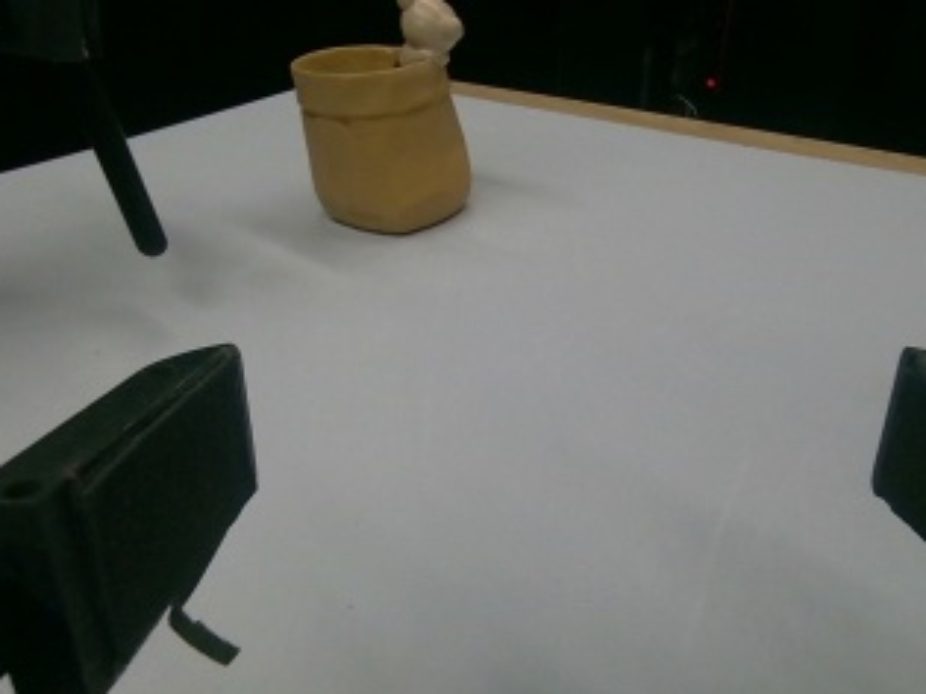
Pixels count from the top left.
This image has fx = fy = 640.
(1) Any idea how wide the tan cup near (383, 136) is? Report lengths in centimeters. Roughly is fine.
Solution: My estimate is 7 cm.
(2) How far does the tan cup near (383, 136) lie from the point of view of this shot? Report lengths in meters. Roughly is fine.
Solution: Looks like 0.30 m.
